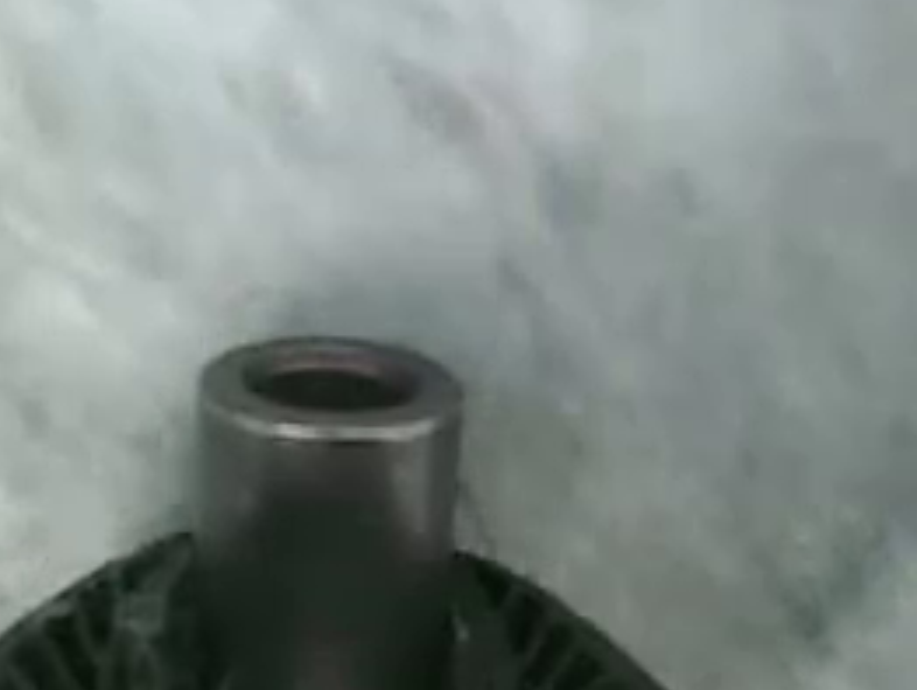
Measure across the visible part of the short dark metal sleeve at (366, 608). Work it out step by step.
Real size ≈ 1.7 cm
Edge pixels: (216, 604), (450, 611)
Size in pixels = sqrt((450 - 216)^2 + (611 - 604)^2) = 234 px
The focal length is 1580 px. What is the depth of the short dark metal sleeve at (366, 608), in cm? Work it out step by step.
Depth = focal length * real size / size in pixels = 1580 * 1.7 / 234 = 11.5 cm
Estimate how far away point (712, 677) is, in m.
0.146
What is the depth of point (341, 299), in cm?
13.6
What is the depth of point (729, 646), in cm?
14.5
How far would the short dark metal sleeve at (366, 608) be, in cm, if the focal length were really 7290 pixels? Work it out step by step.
Depth = focal length * real size / size in pixels = 7290 * 1.7 / 234 = 53.0 cm
